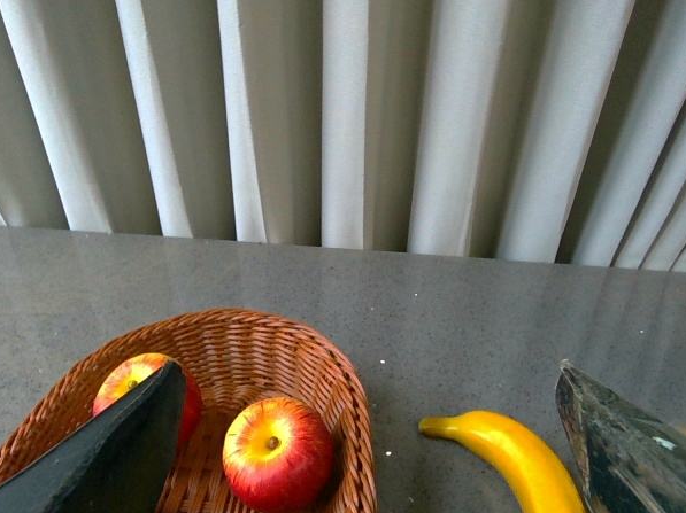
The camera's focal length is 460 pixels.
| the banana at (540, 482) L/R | right |
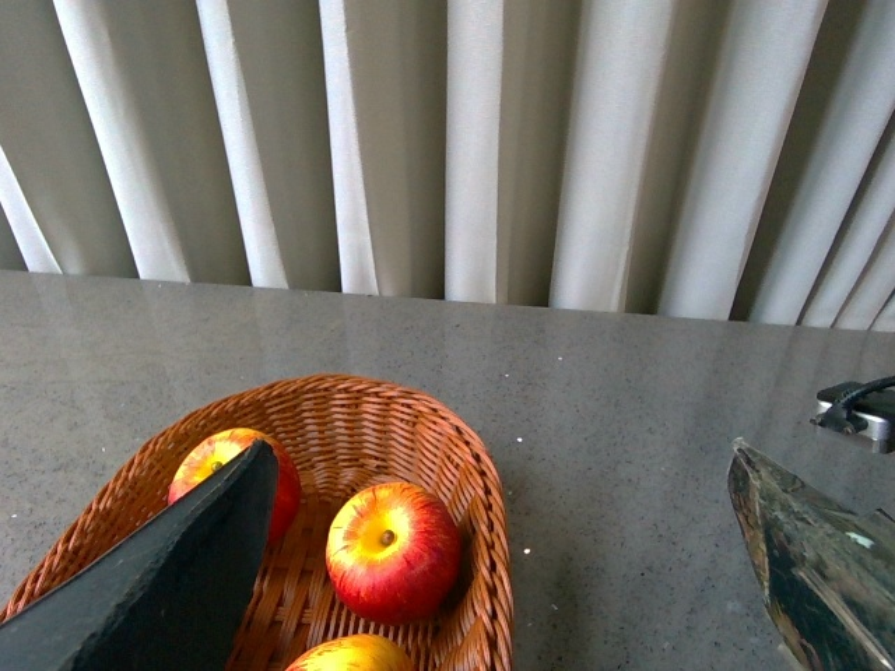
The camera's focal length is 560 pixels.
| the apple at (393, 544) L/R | left |
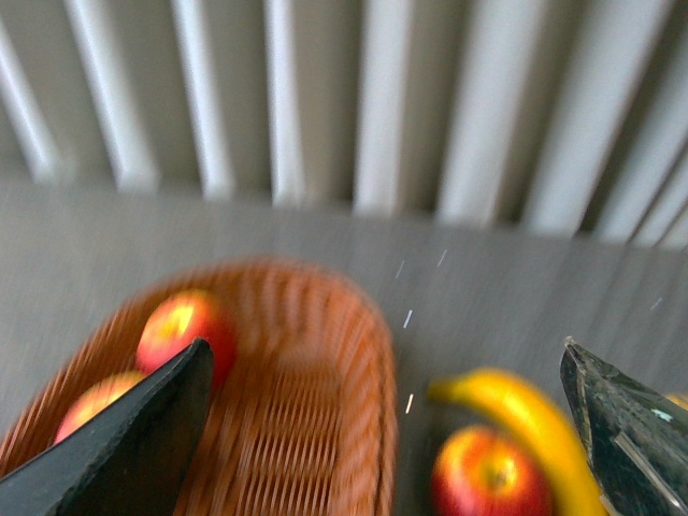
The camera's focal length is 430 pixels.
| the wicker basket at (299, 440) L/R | left |
